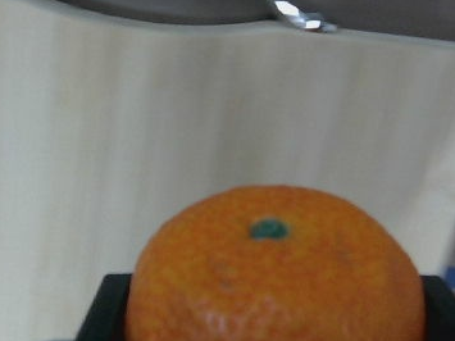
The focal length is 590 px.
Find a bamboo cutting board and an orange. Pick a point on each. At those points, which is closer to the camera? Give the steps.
Bamboo cutting board: at (1, 144), depth ≈ 21.3 cm
Orange: at (274, 296), depth ≈ 12.7 cm
Compare the depths: 12.7 < 21.3
Answer: orange
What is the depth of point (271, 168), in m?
0.21
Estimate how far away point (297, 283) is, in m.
0.13
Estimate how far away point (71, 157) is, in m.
0.21
